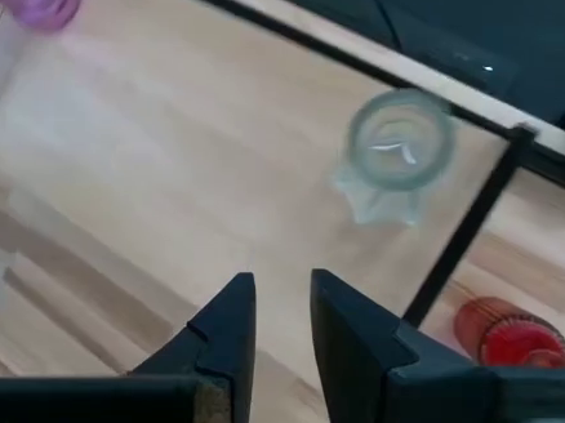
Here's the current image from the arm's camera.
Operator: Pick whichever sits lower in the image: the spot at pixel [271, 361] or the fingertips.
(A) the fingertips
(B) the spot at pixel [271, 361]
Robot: (B)
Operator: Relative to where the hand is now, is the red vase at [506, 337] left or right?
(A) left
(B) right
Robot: (B)
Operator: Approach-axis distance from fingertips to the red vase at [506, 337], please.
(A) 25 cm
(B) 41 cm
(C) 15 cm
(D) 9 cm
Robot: (C)
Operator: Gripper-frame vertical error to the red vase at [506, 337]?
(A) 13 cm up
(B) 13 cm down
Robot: (B)
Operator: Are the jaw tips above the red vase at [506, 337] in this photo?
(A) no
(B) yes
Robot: (B)
